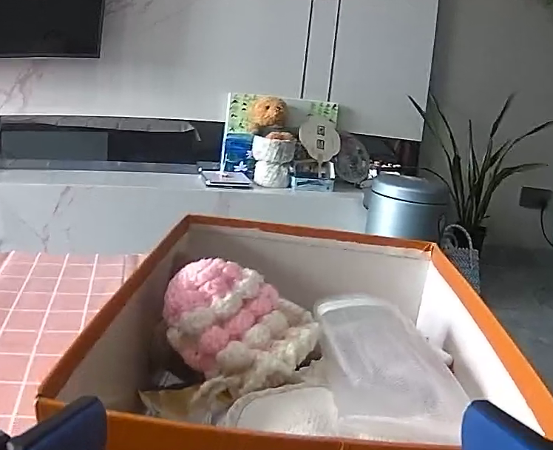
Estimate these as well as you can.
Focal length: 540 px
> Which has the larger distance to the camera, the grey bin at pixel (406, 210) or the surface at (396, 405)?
The grey bin at pixel (406, 210) is farther.
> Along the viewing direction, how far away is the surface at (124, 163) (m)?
About 1.866 m.
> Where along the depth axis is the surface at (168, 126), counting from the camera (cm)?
187.0 cm or so.
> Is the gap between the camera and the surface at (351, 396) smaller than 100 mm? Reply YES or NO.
NO.
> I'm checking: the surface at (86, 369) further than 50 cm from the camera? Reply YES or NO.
NO.
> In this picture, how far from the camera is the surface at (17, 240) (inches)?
The depth is 62.5 in.
